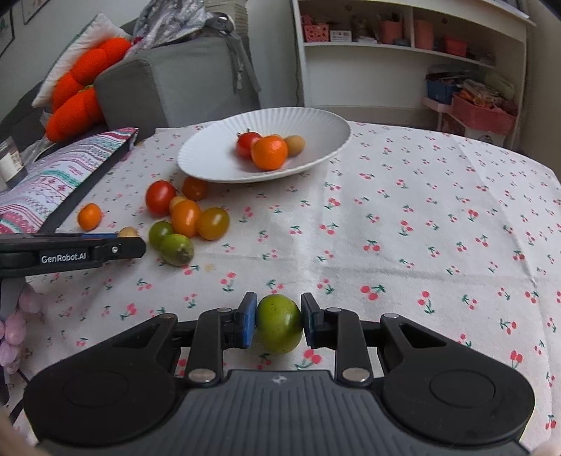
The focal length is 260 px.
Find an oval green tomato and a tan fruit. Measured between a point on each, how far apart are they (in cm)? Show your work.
Oval green tomato: at (280, 323), depth ~ 12.2 cm
Tan fruit: at (294, 145), depth ~ 30.3 cm
Offset across the image ~ 15.6 cm
Depth offset = 30.3 - 12.2 = 18.1 cm
Straight-line distance = sqrt(offset across the image**2 + depth offset**2) = sqrt(15.6**2 + 18.1**2) = 23.9 cm
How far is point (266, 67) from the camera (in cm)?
108.4
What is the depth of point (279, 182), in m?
0.29
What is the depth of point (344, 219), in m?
0.24
